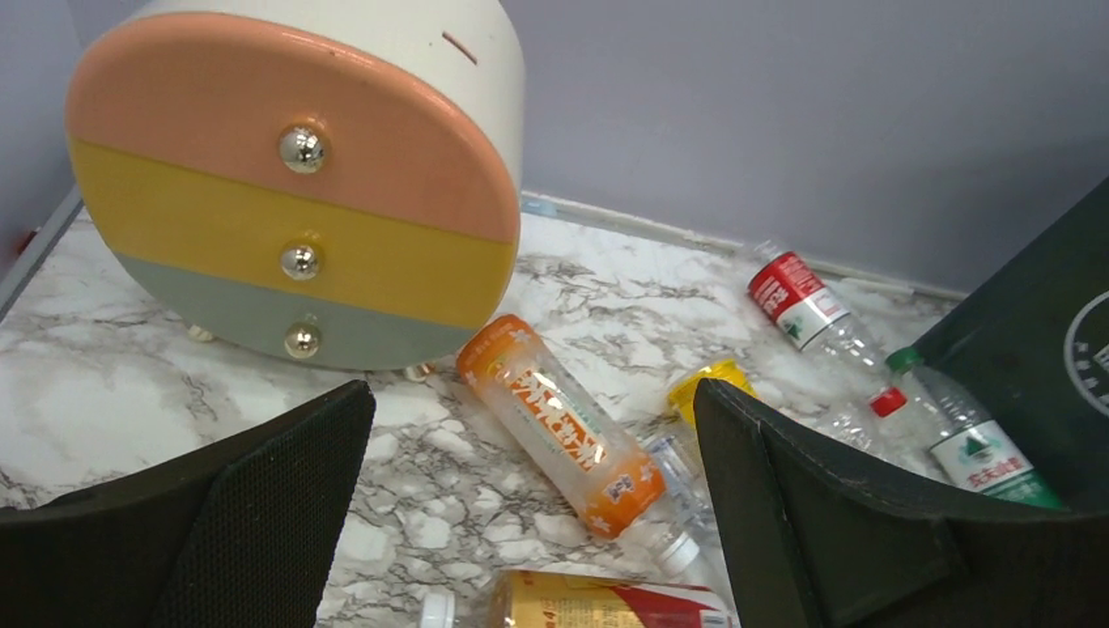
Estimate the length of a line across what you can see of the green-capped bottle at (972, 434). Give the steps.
True size: about 6.3 cm
Opposite edges: (938, 462), (991, 419)
Size in pixels = sqrt((991 - 938)^2 + (462 - 419)^2) = 68 px
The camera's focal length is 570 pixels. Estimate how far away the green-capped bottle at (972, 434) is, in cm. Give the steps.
Distance = focal length * true size / size in pixels = 570 * 6.3 / 68 = 52.8 cm
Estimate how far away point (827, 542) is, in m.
0.081
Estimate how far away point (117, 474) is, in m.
0.338
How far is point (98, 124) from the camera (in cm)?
25.8
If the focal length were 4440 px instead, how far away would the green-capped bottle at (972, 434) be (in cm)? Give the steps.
Distance = focal length * true size / size in pixels = 4440 * 6.3 / 68 = 411.4 cm
